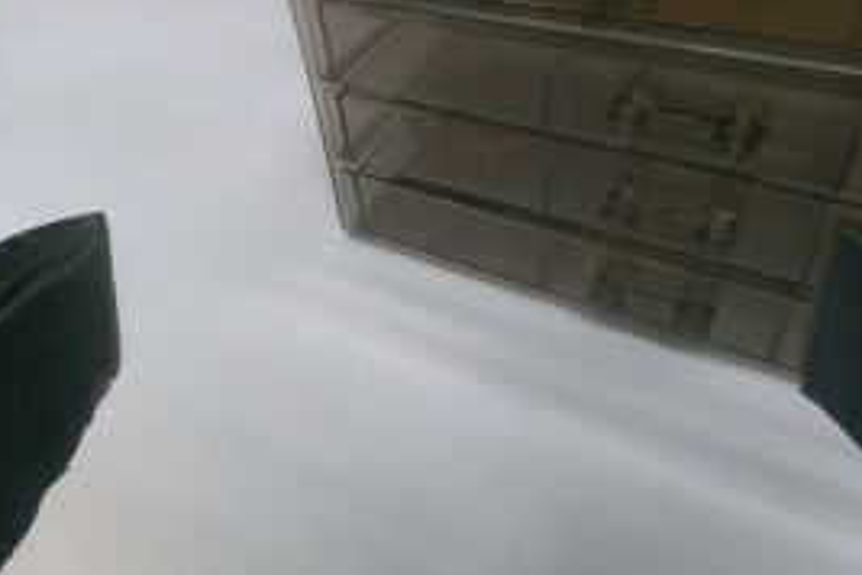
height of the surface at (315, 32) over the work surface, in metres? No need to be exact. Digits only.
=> 0.09
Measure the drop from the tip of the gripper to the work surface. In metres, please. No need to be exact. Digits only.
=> 0.11
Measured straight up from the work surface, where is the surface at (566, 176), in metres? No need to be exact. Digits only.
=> 0.06
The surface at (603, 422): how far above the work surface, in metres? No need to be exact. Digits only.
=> 0.00
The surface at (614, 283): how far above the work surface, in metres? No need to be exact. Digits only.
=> 0.02
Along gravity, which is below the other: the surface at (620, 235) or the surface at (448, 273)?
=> surface at (448, 273)
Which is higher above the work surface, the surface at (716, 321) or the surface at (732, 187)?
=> surface at (732, 187)
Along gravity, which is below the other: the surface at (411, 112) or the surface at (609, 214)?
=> surface at (609, 214)
